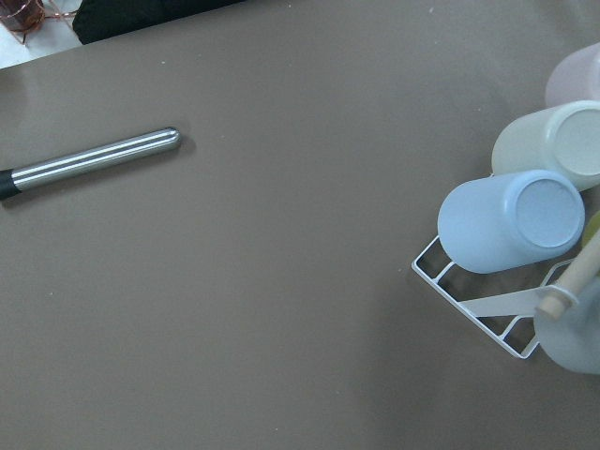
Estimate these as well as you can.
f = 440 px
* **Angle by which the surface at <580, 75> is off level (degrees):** 80
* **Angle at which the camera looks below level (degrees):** 76
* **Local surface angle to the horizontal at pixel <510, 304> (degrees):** 89
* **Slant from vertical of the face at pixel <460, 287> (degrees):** 88
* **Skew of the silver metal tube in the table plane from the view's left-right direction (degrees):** 15
